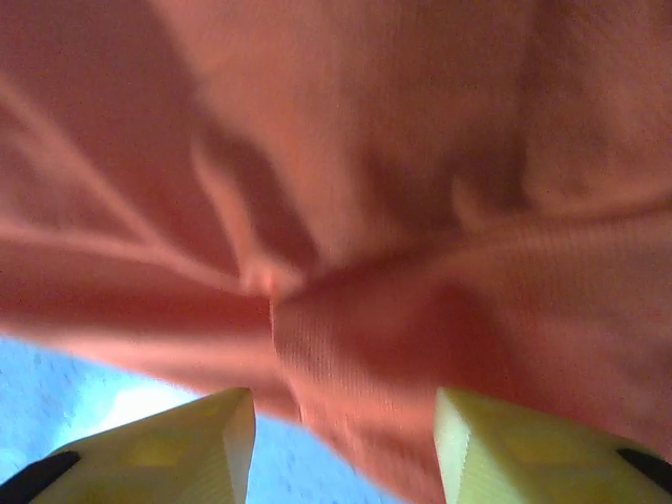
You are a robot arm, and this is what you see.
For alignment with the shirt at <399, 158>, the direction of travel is right.
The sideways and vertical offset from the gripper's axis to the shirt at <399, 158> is 0.5 in to the right and 1.9 in up.
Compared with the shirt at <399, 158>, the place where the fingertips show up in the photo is lower.
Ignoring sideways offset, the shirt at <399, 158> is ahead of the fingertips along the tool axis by 1.4 in.
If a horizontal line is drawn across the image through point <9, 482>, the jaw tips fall above it.
